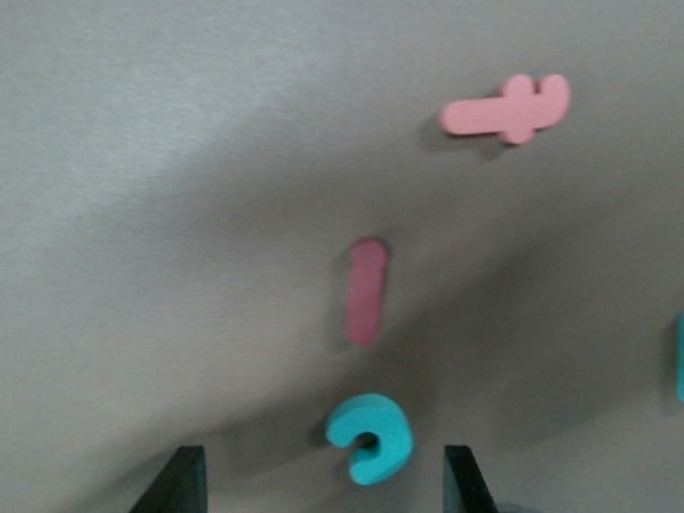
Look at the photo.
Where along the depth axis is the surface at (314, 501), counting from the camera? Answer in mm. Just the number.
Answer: 162
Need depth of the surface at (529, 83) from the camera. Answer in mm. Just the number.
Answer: 138
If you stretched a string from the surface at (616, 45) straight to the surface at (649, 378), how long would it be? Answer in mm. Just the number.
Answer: 99
